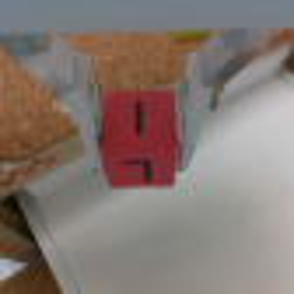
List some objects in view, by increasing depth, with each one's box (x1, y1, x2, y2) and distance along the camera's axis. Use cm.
- cardboard box: [0, 133, 84, 200], 25.1 cm
- cardboard box: [0, 203, 38, 262], 37.0 cm

